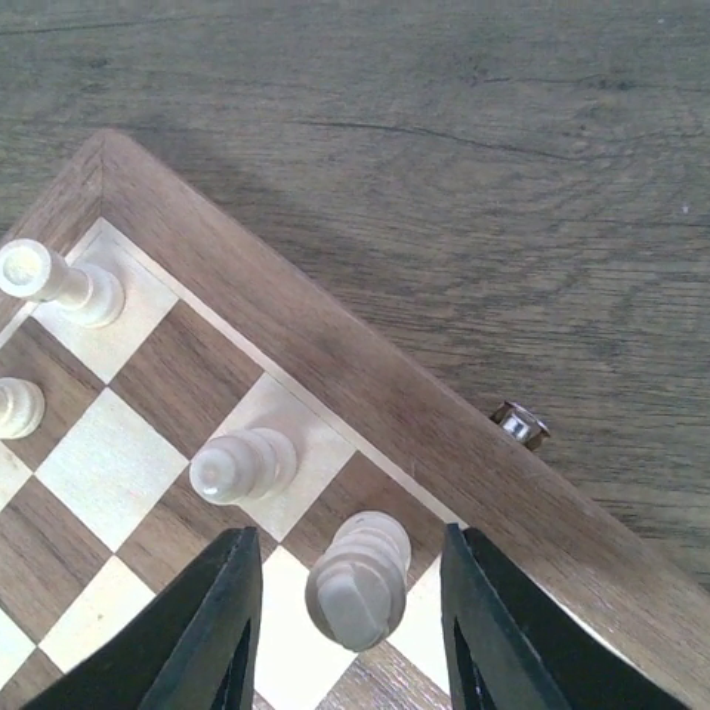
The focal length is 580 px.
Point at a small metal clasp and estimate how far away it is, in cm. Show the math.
Pixel: (512, 417)
Edge pixels: (499, 407), (542, 441)
Span in the image = sqrt((542 - 499)**2 + (441 - 407)**2) = 55 px
True span ~ 1.4 cm
Distance = focal length * true span / span in the image = 580 * 1.4 / 55 = 14.8 cm
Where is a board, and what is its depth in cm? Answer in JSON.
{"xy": [19, 550], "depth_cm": 14.7}
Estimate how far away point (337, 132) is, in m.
0.182
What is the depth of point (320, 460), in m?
0.143
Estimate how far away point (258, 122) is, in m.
0.186
